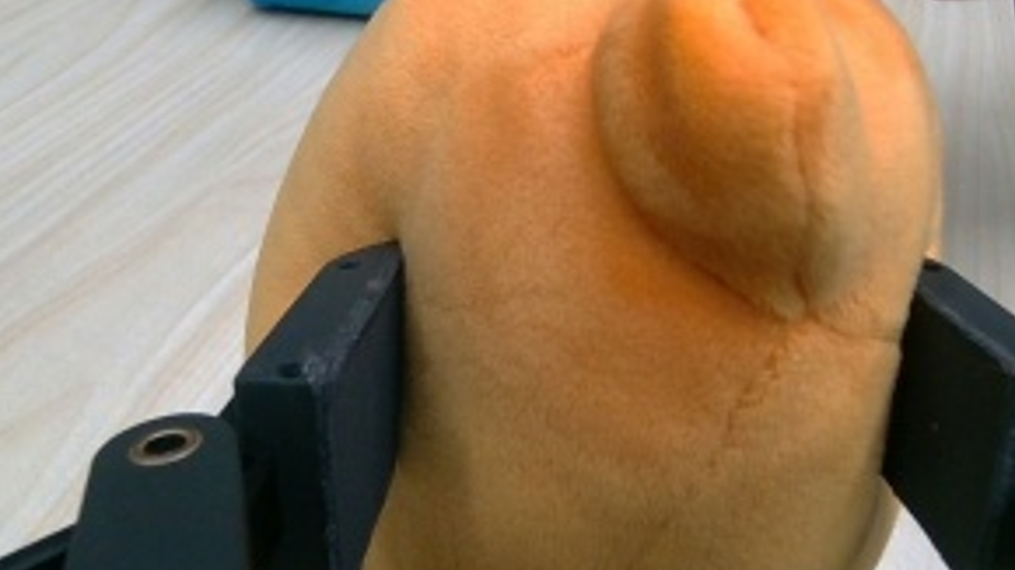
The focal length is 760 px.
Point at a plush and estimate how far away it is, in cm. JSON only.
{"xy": [624, 120], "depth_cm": 7.4}
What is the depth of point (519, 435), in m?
0.078
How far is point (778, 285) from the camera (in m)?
0.074
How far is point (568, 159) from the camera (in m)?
0.077
